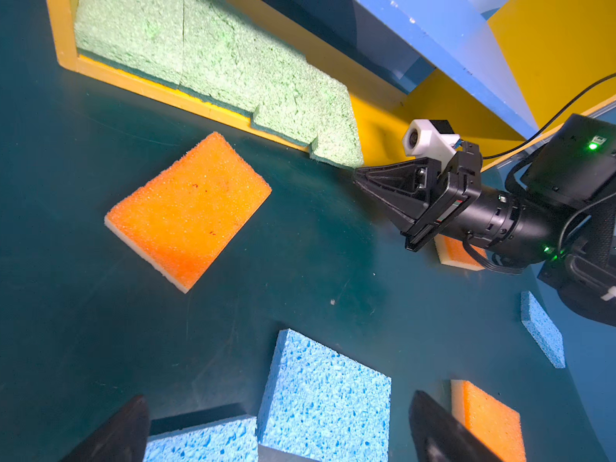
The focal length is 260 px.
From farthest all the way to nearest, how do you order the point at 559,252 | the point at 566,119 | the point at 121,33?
the point at 566,119, the point at 559,252, the point at 121,33

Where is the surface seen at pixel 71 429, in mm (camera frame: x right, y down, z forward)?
(-126, 98, 117)

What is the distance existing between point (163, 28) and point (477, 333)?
50.2 cm

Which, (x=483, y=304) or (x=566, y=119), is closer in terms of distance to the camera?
(x=566, y=119)

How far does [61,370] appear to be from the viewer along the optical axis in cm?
12.3

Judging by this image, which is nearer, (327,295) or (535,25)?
(327,295)

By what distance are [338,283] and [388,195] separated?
0.095 metres

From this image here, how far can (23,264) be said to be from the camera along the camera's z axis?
129mm

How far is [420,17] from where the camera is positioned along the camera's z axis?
0.225m

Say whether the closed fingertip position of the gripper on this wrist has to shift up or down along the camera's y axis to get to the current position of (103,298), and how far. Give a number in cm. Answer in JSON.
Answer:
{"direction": "up", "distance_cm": 1.8}

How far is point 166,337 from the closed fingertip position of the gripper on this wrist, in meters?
0.109

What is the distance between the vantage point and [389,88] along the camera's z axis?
49.0cm

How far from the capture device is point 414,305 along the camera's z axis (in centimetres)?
33.1

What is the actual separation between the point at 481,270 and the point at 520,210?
0.253 metres

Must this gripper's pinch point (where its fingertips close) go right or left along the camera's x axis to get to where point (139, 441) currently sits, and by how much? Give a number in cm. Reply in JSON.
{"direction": "left", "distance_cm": 4.3}

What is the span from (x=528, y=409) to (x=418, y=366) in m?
0.261

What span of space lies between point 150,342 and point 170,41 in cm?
21.4

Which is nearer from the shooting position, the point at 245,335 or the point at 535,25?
the point at 245,335

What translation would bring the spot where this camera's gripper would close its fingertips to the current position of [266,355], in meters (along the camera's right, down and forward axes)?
(-0.022, 0.035, 0.107)

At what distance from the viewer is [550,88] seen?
1.209 ft

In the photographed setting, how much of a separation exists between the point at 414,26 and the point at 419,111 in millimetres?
306

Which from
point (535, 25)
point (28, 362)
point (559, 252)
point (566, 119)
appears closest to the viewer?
point (28, 362)

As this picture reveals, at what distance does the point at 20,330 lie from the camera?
11.9 centimetres

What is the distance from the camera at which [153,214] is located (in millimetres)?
164

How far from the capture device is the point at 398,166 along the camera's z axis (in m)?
0.284

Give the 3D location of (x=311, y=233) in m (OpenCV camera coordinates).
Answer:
(0.002, 0.004, 0.269)

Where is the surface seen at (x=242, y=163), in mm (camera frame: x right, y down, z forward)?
(-58, -54, 222)
